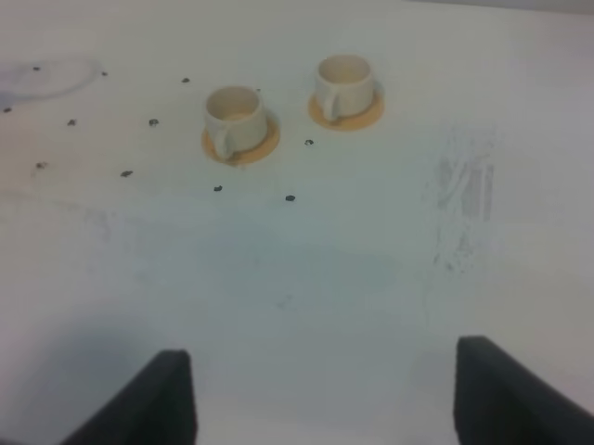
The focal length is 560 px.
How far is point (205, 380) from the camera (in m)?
0.378
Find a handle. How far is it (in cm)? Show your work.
Position in the image: (221, 147)
Endpoints: (219, 130), (225, 159)
Apparent size = sqrt((225 - 219)^2 + (159 - 130)^2) = 30 px
Actual size: about 2.8 cm
Distance = focal length * actual size / apparent size = 560 * 2.8 / 30 = 52.3 cm
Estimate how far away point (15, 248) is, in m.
0.468
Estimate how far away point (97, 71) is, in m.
0.636
